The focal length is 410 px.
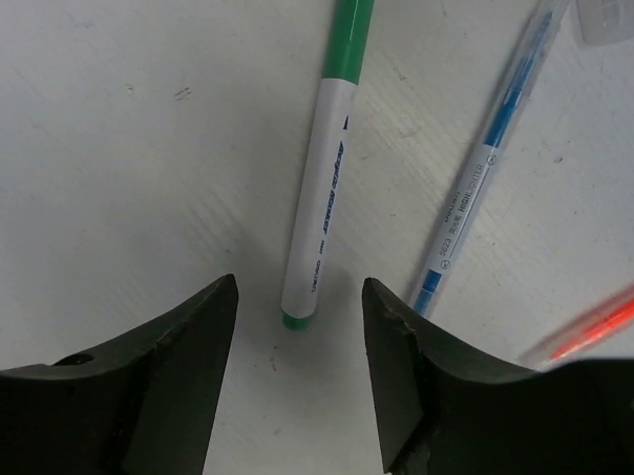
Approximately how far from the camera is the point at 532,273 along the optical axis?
0.160 m

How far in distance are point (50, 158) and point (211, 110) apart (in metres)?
0.065

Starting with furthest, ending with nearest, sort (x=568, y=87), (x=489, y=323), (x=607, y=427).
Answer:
1. (x=489, y=323)
2. (x=568, y=87)
3. (x=607, y=427)

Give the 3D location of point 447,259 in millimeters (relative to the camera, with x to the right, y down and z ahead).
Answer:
(49, 8, 153)

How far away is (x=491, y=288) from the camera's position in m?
0.162

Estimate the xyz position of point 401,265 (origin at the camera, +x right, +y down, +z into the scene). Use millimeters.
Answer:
(33, 11, 161)

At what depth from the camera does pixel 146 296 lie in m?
0.166

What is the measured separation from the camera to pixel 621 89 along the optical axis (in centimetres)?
14.3

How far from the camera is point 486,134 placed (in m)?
0.144

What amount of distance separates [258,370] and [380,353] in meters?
0.082

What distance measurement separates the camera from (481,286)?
162 mm

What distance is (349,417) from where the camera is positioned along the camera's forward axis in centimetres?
17.7

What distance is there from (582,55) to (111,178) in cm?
17.5

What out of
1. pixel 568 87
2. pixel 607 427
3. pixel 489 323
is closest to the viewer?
pixel 607 427

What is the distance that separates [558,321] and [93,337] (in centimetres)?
19.2

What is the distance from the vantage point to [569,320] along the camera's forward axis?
16.4cm

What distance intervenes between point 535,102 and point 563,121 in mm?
12

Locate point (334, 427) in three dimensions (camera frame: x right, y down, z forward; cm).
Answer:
(0.8, 8.3, 17.9)

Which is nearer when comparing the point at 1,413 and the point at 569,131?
the point at 1,413

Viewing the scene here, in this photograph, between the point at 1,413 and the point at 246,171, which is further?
the point at 246,171

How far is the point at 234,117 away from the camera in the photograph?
0.149 m
